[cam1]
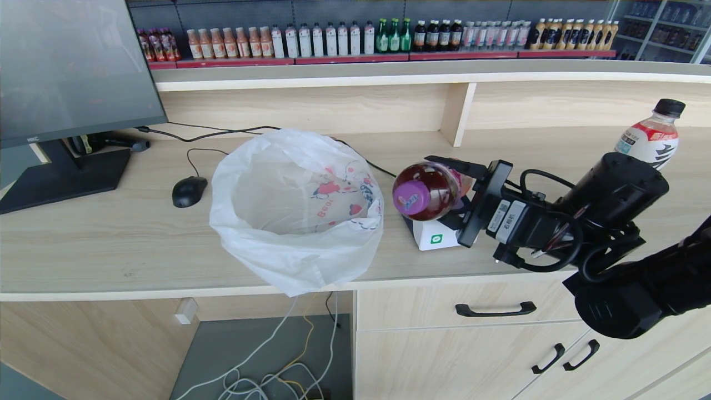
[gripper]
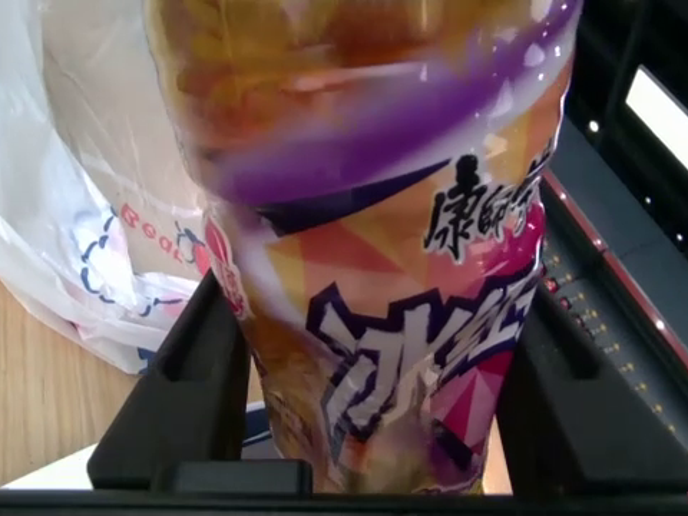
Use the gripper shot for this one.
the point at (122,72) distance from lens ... 33.9 centimetres
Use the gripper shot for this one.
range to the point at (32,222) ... 17.2 centimetres
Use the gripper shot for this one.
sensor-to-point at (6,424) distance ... 15.4 centimetres
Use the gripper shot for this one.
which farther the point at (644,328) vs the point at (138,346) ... the point at (644,328)
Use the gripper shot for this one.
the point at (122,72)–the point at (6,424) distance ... 27.2 centimetres
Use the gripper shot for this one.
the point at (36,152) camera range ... 18.7 centimetres
